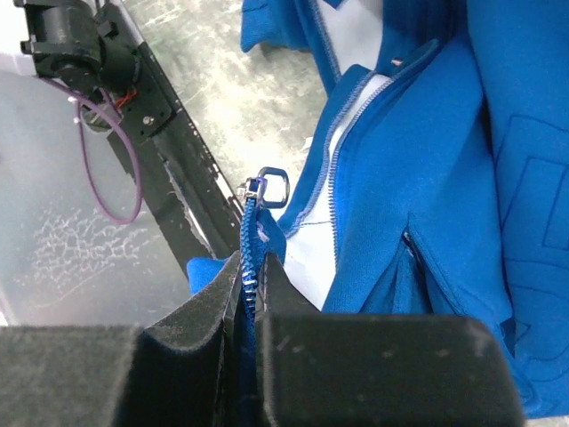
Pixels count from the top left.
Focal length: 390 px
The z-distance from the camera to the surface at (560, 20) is 0.246 metres.
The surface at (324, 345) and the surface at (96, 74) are 0.495 metres apart.
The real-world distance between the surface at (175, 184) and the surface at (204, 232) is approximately 0.076 metres.
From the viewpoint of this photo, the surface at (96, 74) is 0.439 metres away.
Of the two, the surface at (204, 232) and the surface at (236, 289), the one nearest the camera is the surface at (236, 289).
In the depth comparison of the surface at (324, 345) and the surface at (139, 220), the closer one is the surface at (324, 345).
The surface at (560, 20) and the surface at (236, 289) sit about 0.275 metres from each other.
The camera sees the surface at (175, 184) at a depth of 0.502 metres.
